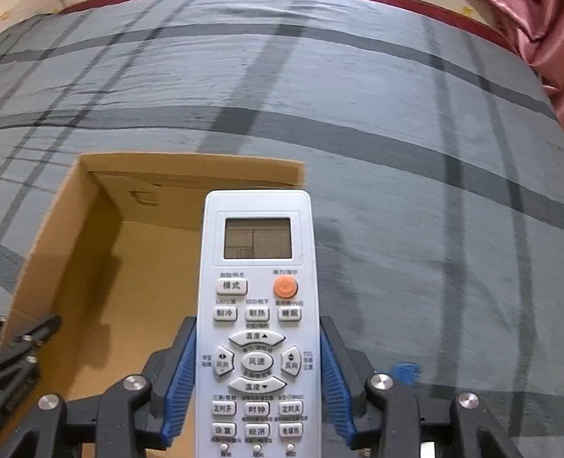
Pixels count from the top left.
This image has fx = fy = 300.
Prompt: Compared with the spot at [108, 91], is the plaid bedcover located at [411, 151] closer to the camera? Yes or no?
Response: yes

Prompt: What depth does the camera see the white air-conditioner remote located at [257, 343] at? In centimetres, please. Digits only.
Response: 10.4

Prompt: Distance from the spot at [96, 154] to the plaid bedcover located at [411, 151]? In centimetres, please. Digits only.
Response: 37.6

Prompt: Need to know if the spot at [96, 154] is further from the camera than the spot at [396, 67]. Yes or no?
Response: no

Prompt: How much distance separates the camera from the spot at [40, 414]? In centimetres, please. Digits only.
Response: 4.9

